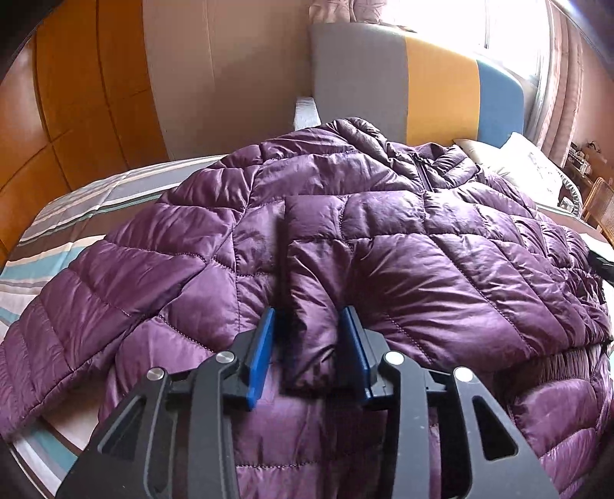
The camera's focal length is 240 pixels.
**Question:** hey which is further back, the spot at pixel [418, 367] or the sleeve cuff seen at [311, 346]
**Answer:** the sleeve cuff seen at [311, 346]

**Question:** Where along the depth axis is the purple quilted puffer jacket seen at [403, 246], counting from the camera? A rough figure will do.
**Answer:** about 129 mm

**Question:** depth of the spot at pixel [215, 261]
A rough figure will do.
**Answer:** about 126 mm

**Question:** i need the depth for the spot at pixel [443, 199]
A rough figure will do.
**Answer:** about 169 mm

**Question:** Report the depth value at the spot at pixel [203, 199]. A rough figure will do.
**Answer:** about 167 mm

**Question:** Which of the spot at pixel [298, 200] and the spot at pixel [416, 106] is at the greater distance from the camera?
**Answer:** the spot at pixel [416, 106]

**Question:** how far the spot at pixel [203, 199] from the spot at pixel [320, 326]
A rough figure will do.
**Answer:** about 131 mm

